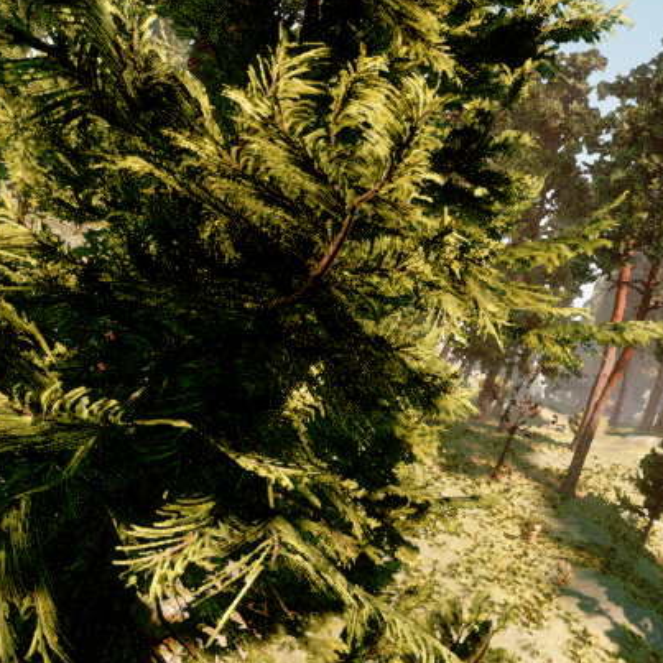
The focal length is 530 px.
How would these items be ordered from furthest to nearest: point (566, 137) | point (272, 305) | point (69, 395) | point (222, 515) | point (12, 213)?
point (566, 137), point (12, 213), point (272, 305), point (222, 515), point (69, 395)

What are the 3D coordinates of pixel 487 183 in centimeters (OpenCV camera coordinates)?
(83, -77, 273)

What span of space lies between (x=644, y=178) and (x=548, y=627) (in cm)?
2289

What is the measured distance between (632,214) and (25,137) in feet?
86.5

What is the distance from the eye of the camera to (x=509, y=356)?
3922cm

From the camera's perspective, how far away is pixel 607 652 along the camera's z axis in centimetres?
1433

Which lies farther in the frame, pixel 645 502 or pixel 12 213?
pixel 645 502

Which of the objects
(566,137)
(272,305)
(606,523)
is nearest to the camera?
(272,305)

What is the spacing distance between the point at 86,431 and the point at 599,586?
1965 cm

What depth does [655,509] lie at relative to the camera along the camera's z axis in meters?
22.3

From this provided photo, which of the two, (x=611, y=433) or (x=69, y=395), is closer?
(x=69, y=395)

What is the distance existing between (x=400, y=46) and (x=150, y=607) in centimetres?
1323

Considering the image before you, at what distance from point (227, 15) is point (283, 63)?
0.42 m

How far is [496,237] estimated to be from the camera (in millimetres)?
4822

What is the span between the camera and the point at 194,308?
7.22 feet

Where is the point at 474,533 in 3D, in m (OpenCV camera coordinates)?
(5.54, 7.76, 19.48)

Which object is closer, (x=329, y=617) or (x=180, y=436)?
(x=180, y=436)

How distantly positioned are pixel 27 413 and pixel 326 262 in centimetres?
88

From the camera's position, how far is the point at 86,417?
1.48 meters

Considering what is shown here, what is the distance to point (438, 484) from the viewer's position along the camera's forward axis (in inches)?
890

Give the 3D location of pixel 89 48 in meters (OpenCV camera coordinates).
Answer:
(-0.84, -0.99, 1.96)

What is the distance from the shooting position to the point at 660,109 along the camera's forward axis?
26.1 meters

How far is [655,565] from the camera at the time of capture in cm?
2017
